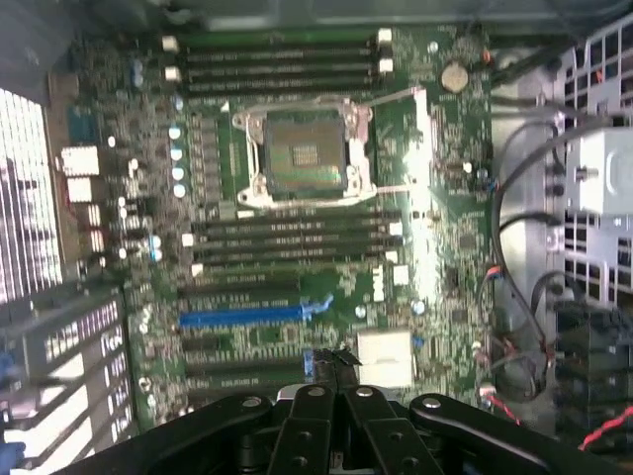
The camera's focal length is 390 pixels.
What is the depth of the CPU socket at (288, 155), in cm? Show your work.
Real size: about 8.5 cm
Edge pixels: (247, 158), (364, 150)
Size in the image = sqrt((364 - 247)^2 + (158 - 150)^2) = 117 px
Depth = focal length * real size / size in the image = 390 * 8.5 / 117 = 28.3 cm
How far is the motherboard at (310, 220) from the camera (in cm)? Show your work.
Real size: about 28.5 cm
Edge pixels: (103, 234), (486, 209)
Size in the image = sqrt((486 - 103)^2 + (234 - 209)^2) = 384 px
Depth = focal length * real size / size in the image = 390 * 28.5 / 384 = 28.9 cm
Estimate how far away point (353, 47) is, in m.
0.28
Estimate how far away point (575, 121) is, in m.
0.29
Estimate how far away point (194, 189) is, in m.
0.28
